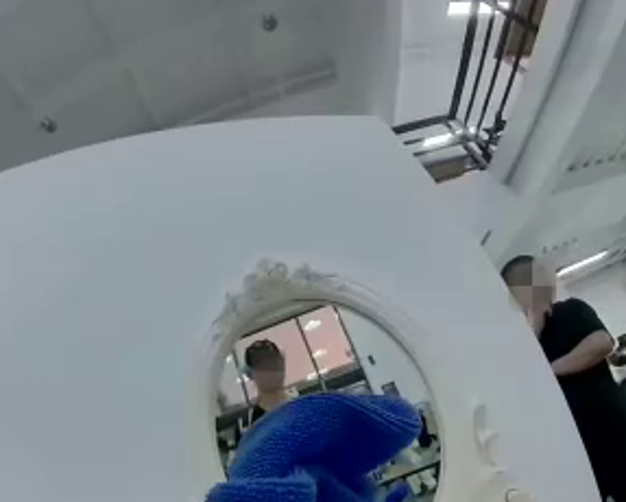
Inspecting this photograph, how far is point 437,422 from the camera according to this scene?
1.888ft

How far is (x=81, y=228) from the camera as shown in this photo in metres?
0.964

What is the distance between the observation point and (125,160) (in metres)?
1.129

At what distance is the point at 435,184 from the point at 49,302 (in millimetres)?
1170

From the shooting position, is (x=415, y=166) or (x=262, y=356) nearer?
(x=262, y=356)

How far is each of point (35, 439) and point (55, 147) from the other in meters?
4.777

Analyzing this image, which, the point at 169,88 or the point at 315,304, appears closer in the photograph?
the point at 315,304

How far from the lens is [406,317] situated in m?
0.663

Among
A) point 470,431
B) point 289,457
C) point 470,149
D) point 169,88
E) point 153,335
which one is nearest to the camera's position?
point 289,457

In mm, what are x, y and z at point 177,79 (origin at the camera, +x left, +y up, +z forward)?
(1693, 2382, 4220)

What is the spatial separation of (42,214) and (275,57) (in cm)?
433.1

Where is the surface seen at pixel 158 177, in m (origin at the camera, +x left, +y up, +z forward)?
(0.496, 0.261, 1.045)

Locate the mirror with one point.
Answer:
(341, 359)

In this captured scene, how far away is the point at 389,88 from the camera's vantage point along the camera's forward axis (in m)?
4.653

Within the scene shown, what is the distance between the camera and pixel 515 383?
610 mm

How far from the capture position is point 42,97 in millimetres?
3404

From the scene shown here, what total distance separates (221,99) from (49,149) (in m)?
2.507

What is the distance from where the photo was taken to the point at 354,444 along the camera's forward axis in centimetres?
8.8
